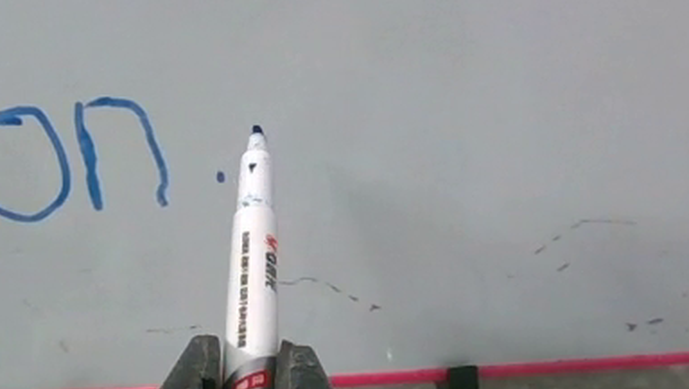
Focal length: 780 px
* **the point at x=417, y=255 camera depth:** 0.297 meters.
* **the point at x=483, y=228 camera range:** 0.296 meters.
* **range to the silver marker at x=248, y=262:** 0.155 meters.
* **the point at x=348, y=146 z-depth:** 0.273 meters.
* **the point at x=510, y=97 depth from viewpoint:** 0.272 meters.
